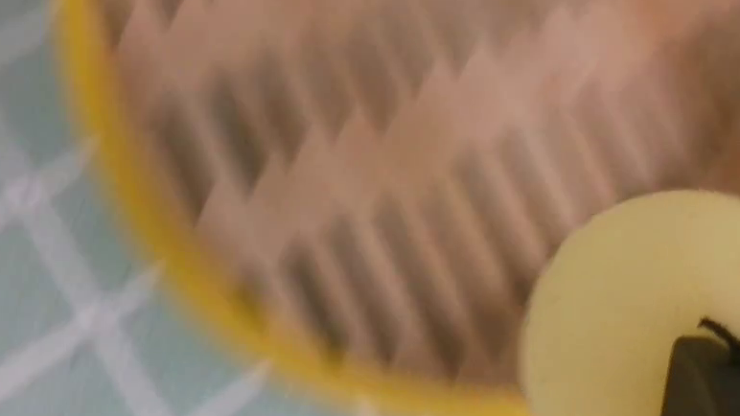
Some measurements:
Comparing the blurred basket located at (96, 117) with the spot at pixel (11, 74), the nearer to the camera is the blurred basket located at (96, 117).
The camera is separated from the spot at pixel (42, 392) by 25.0 centimetres.
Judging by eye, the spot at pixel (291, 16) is 25.0 centimetres from the camera.
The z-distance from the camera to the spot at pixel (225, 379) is 25.9 centimetres.
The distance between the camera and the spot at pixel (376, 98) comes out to 25.2 centimetres.
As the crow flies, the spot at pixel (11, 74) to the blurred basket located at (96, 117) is 7.7 centimetres.
